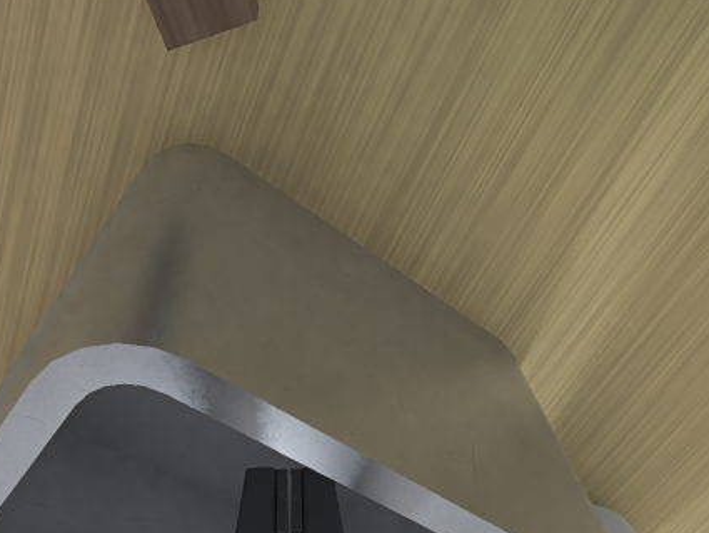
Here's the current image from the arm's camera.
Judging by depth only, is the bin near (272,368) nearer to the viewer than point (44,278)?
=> yes
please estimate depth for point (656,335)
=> approx. 21.5 cm
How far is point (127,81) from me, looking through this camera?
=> approx. 15.6 cm
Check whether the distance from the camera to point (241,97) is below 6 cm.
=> no
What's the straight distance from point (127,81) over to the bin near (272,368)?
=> approx. 9.3 cm
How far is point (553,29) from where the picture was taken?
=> approx. 16.3 cm
